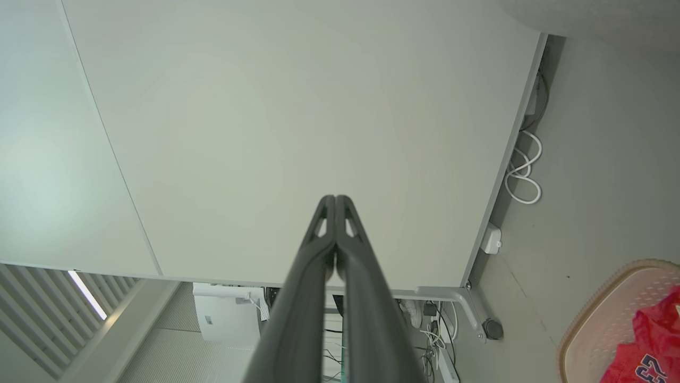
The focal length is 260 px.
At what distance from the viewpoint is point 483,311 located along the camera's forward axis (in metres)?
0.98

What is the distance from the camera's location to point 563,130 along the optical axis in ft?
2.04

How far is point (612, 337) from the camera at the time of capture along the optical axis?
15.30 inches

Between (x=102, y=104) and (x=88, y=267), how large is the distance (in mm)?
718

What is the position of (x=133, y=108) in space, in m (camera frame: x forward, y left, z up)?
(0.708, 0.570, 0.227)

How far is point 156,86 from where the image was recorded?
0.68m

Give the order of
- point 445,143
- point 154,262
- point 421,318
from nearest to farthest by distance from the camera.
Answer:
point 445,143 < point 154,262 < point 421,318

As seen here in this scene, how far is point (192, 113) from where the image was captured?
0.71 meters

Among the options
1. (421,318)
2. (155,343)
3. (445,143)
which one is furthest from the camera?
(155,343)

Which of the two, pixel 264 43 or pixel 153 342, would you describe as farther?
pixel 153 342

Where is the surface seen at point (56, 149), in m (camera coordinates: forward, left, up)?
(0.777, 0.888, 0.130)

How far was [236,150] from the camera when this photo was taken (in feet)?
2.51

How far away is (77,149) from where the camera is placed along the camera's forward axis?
77.5 centimetres

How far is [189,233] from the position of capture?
0.93 m

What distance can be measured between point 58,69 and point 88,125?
0.16 metres

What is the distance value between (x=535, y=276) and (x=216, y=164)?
3.211 ft

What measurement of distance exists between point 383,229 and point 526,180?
1.493ft

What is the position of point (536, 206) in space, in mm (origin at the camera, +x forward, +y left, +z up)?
(712, -558, -45)

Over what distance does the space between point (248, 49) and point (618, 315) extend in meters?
0.88

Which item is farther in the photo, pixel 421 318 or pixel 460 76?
pixel 421 318

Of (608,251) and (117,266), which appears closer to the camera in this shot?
(608,251)

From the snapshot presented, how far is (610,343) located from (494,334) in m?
0.51

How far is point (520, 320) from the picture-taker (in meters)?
0.76
